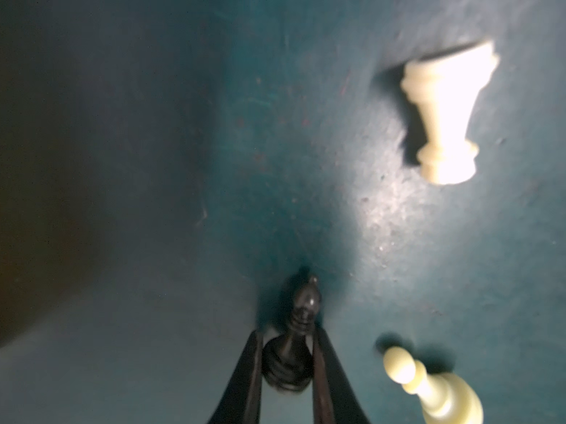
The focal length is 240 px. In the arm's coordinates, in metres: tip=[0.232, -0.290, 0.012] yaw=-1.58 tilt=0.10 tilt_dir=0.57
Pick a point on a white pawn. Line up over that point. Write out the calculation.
White pawn: pixel (452, 406)
Spot straight below the gripper: (286, 347)
Gap right in the image: about 0.060 m
Gap up in the image: about -0.010 m
Image right, in the arm's axes = (cos(yaw), sin(yaw)) = (cos(-1.58), sin(-1.58)) = (-0.009, -1.000)
Image up, in the arm's axes = (-sin(yaw), cos(yaw)) = (1.000, -0.009)
Move = gap right * image right + gap up * image up = 0.060 * (-0.009, -1.000) + (-0.010) * (1.000, -0.009) = (-0.011, -0.060) m
New position = tip + move = (0.232, -0.290) + (-0.011, -0.060) = (0.221, -0.350) m
Length of the move = sqrt((-0.011)^2 + (-0.060)^2) = 0.061 m
Lined up to begin with (within 0.02 m)? 0.061 >= 0.02, so no
